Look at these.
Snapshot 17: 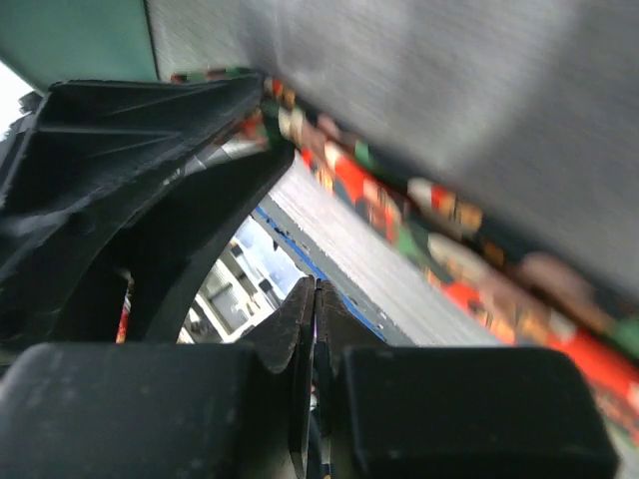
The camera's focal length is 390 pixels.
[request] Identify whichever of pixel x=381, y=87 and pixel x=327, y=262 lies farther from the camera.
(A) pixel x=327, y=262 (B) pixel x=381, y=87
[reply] A
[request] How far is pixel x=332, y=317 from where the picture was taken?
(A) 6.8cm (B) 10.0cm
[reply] B
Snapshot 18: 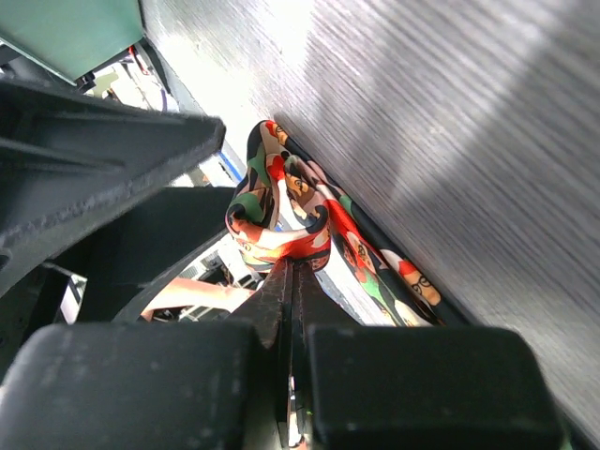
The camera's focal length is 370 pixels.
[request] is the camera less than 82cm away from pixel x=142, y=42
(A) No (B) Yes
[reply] B
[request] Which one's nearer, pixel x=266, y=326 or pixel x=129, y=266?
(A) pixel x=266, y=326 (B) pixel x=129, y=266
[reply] A
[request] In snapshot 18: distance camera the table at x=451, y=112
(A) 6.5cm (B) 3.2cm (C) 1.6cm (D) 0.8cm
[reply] A
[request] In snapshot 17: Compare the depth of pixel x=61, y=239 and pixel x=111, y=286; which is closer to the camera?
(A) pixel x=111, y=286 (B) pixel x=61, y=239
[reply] B
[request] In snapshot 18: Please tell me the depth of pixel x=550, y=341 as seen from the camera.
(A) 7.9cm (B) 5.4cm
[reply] A
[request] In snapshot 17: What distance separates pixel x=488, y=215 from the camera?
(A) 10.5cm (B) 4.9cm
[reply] A
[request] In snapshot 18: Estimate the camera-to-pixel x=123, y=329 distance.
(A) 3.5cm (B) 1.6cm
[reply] A
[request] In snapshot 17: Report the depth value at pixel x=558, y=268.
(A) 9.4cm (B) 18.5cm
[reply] A
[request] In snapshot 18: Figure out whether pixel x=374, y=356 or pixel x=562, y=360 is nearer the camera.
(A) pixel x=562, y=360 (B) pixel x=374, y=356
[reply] B
